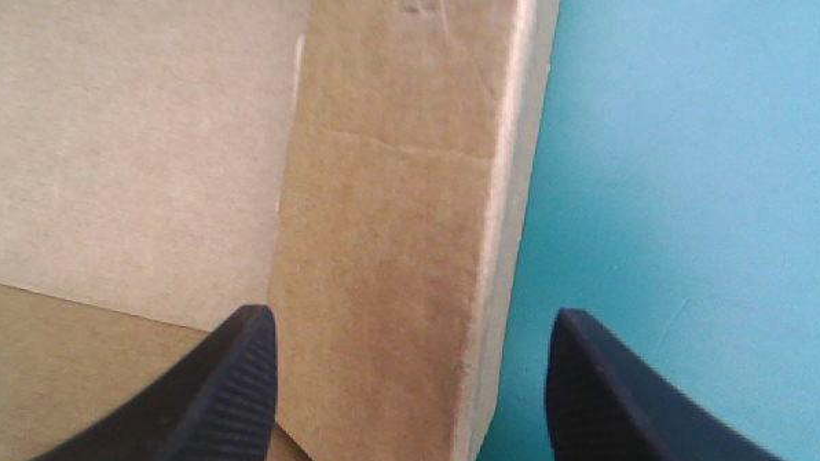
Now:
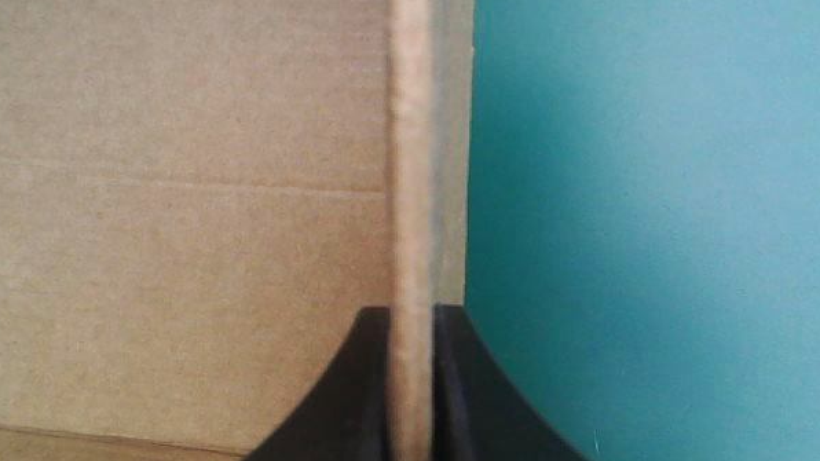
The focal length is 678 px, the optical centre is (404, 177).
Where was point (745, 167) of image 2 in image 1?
[763, 29]
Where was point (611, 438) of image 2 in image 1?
hidden
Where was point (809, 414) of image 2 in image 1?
[817, 306]
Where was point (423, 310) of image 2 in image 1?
moved
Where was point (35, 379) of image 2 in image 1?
out of view
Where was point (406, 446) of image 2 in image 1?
moved
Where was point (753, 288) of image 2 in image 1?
[763, 168]
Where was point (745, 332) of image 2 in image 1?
[751, 217]
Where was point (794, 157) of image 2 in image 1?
out of view
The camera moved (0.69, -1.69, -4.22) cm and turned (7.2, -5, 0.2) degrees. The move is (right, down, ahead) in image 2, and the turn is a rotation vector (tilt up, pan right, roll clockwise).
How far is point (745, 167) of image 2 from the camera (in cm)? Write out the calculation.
Match in image 1: (763, 29)
Lens distortion: small
Without the rotation = (763, 29) rotated by (-7.2, 5, -0.2) degrees = (834, 110)
Disparity in x = 834 − 745 = 89 px
Pixels from centre = 834 − 404 = 430 px
Depth = (focal length × move right − pixels from centre × move ahead) / disparity = (678 × 0.69 − 430 × (-4.22)) / 89 = (467.82 − (-1814.6)) / 89 = 2282.42 / 89 = 25.6 cm
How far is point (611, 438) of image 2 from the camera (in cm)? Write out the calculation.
Match in image 1: hidden, so can't triangulate
Depth by eye ≈ 25.9 cm
